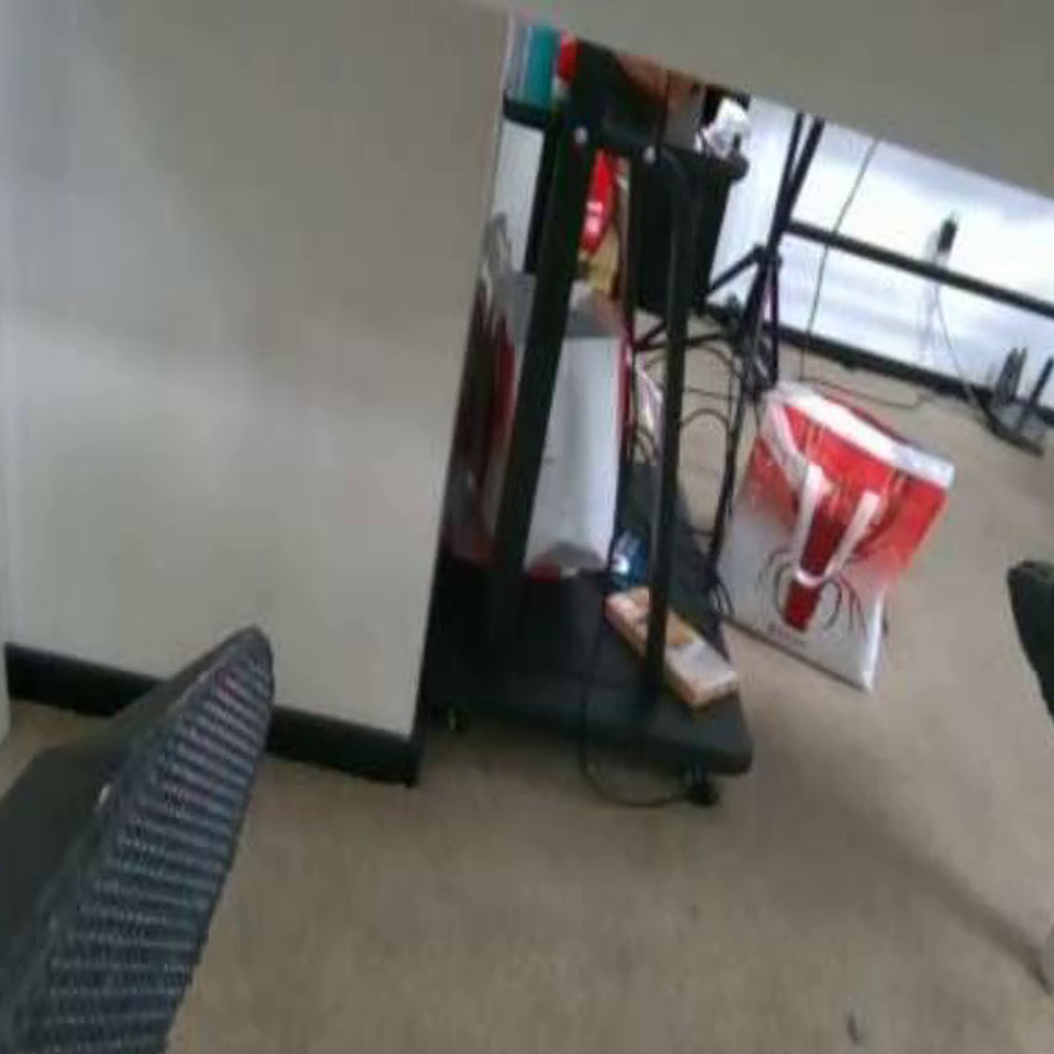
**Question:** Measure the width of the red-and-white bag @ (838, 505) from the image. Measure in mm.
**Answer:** 259 millimetres

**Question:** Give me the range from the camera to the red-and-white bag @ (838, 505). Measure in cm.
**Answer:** 132.4 centimetres

